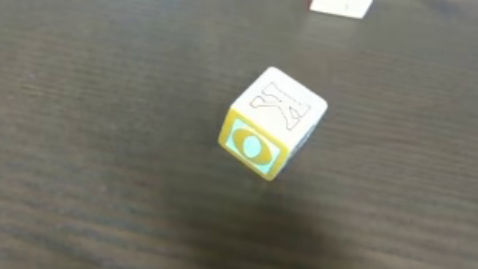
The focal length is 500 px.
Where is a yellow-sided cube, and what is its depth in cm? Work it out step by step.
Location: (273, 122)
Opposite edges: (240, 161), (298, 81)
Apparent size = sqrt((298 - 240)^2 + (161 - 81)^2) = 99 px
True size: about 4.2 cm
Distance = focal length * true size / apparent size = 500 * 4.2 / 99 = 21.2 cm
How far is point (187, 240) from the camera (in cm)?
20.1
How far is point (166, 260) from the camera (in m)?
0.196
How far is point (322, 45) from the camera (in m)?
0.266
